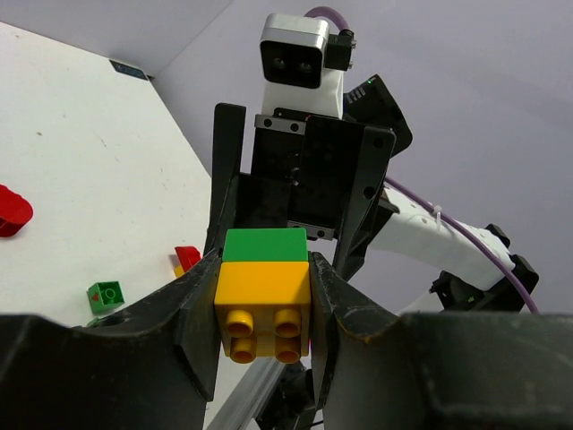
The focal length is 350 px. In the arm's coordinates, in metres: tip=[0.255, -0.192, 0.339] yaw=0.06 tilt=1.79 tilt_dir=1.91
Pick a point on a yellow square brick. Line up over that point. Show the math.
Yellow square brick: pixel (263, 296)
Going straight down, the gripper lands at: (267, 257)
Gap right in the picture ≈ -0.007 m
Gap up in the picture ≈ -0.033 m
Picture right, in the arm's axes = (cos(yaw), sin(yaw)) = (cos(0.06), sin(0.06)) = (0.998, 0.060)
Picture up, in the arm's axes = (-sin(yaw), cos(yaw)) = (-0.060, 0.998)
Move = gap right × picture right + gap up × picture up = -0.007 × (0.998, 0.060) + (-0.033) × (-0.060, 0.998) = (-0.005, -0.033) m
New position = tip + move = (0.255, -0.192) + (-0.005, -0.033) = (0.250, -0.225) m
Length of the move = √((-0.005)² + (-0.033)²) = 0.033 m
Lined up already (within 0.02 m)? 0.033 ≥ 0.02, so no
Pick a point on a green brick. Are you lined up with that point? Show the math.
Green brick: pixel (245, 244)
Going straight down, the gripper lands at: (267, 257)
Gap right in the picture ≈ -0.015 m
Gap up in the picture ≈ -0.009 m, ignoring height (the point only appears above the landing spot because of the viewpoint)
Picture right, in the arm's axes = (cos(yaw), sin(yaw)) = (cos(0.06), sin(0.06)) = (0.998, 0.060)
Picture up, in the arm's axes = (-sin(yaw), cos(yaw)) = (-0.060, 0.998)
Move = gap right × picture right + gap up × picture up = -0.015 × (0.998, 0.060) + (-0.009) × (-0.060, 0.998) = (-0.014, -0.010) m
New position = tip + move = (0.255, -0.192) + (-0.014, -0.010) = (0.241, -0.202) m
Length of the move = √((-0.014)² + (-0.010)²) = 0.017 m
Lined up (within 0.02 m)? 0.017 < 0.02, so yes
